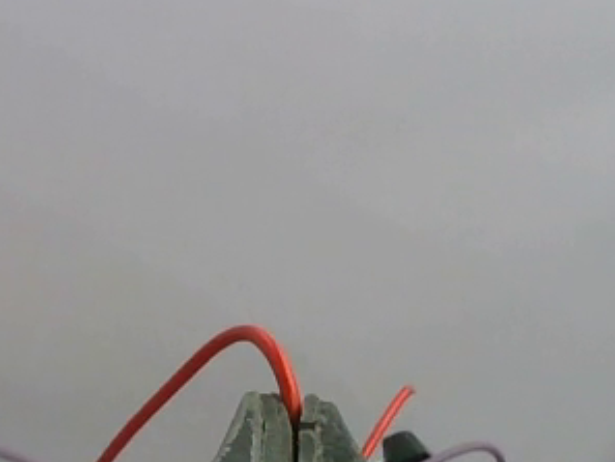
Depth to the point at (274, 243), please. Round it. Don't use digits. eighty-seven centimetres
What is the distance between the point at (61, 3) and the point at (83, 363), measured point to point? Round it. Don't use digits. forty centimetres
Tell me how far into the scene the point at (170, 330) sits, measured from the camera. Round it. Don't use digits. ninety-two centimetres
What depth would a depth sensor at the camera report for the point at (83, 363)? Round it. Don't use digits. ninety-five centimetres
